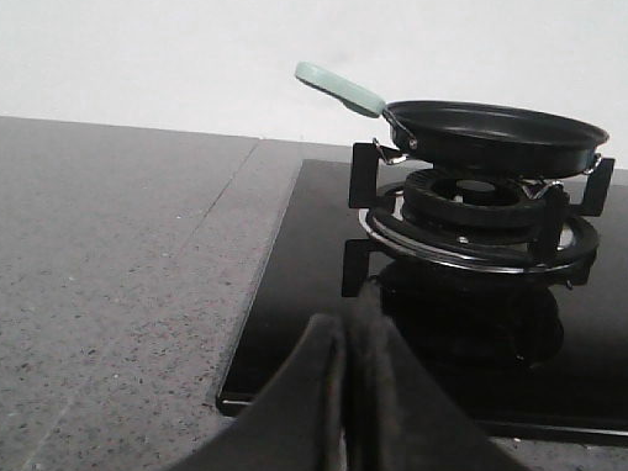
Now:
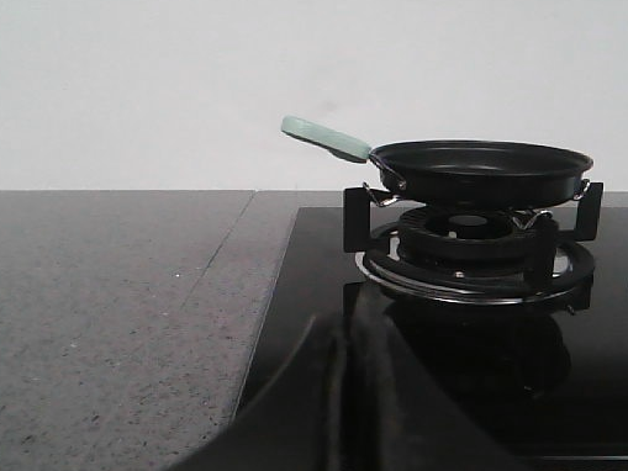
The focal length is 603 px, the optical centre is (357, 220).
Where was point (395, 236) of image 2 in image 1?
[400, 195]
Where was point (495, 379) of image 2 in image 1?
[492, 345]
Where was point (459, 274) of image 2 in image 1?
[463, 239]
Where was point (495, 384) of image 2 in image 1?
[492, 350]
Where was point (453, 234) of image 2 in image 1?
[459, 199]
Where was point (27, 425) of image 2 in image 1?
[23, 354]
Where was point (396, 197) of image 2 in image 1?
[406, 156]
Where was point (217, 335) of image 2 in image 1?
[217, 280]
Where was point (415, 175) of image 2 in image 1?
[427, 135]
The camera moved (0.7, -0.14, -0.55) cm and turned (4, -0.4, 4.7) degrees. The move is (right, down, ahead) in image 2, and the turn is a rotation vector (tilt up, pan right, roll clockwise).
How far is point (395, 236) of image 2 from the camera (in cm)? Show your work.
Match in image 1: (400, 195)
Lens distortion: small
Without the rotation = (400, 195) rotated by (-4, 0.4, -4.7) degrees = (404, 233)
Parallax in x = 404 - 395 = 9 px, too small to triangulate
Depth ≈ 48.4 cm
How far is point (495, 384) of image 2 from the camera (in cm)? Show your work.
Match in image 1: (492, 350)
Lens distortion: small
Without the rotation = (492, 350) rotated by (-4, 0.4, -4.7) degrees = (511, 383)
Parallax in x = 511 - 495 = 16 px
Pixels from centre = 511 - 357 = 154 px
Depth = (focal length * move right - pixels from centre * move ahead) / parallax = (603 * 0.7 - 154 * (-0.55)) / 16 = (422.1 - (-84.7)) / 16 = 506.8 / 16 = 31.7 cm
